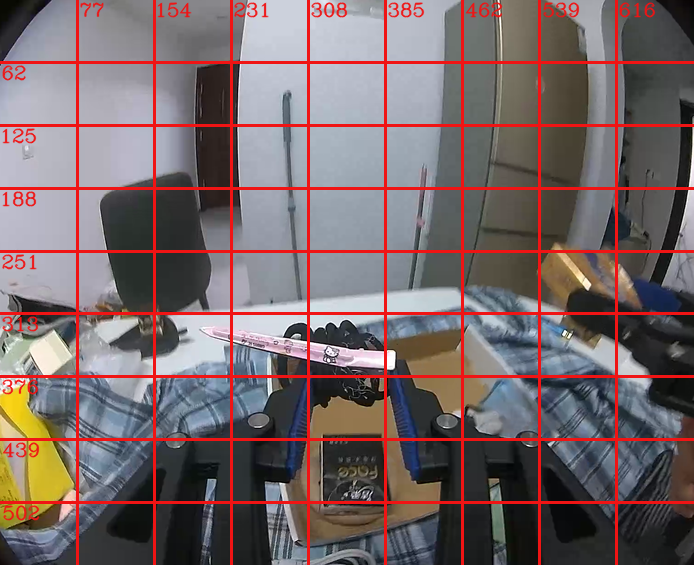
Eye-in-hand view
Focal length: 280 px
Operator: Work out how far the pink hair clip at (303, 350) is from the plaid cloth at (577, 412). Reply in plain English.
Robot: From the pink hair clip at (303, 350) to the plaid cloth at (577, 412) it is 35.4cm.
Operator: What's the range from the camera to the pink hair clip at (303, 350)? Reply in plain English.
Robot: From the lens, the pink hair clip at (303, 350) is about 11.5cm away.
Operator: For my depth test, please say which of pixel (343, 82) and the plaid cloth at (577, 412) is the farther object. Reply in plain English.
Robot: When pixel (343, 82) and the plaid cloth at (577, 412) are compared by camera distance, the farther is pixel (343, 82).
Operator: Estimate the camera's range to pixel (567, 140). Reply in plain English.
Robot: The range from the camera to pixel (567, 140) is 75.7cm.
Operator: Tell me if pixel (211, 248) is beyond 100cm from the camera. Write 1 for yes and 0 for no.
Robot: 1
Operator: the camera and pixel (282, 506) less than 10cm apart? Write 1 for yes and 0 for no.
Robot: 0
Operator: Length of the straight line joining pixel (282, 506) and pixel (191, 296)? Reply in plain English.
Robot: A string stretched from pixel (282, 506) to pixel (191, 296) would measure 103.2cm.
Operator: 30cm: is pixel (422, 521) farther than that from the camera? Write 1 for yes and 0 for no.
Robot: 0
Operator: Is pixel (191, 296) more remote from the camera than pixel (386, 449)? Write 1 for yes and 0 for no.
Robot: 1
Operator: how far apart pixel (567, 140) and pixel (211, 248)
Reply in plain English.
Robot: Measured in 3D, the distance from pixel (567, 140) to pixel (211, 248) is 289.8cm.
